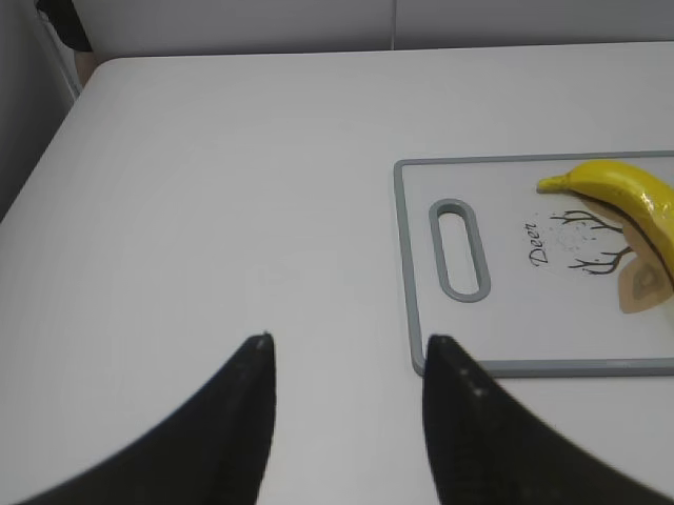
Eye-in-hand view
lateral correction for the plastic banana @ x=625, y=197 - Right.
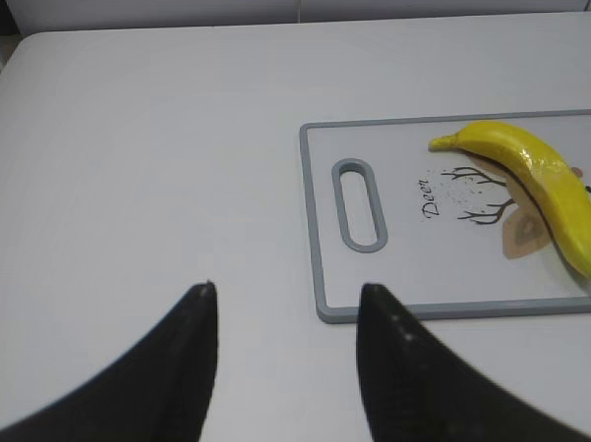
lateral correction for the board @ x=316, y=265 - Right.
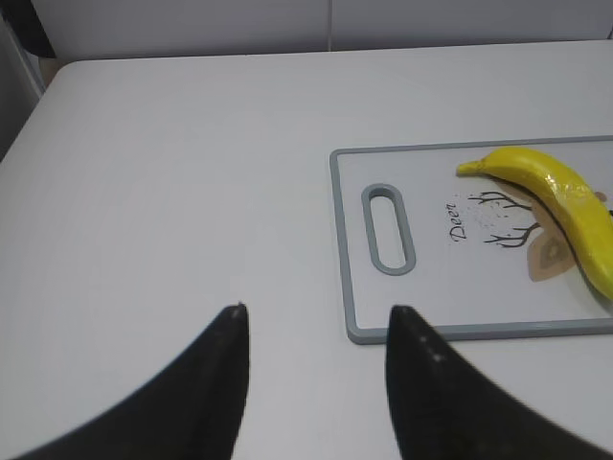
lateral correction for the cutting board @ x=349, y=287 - Right.
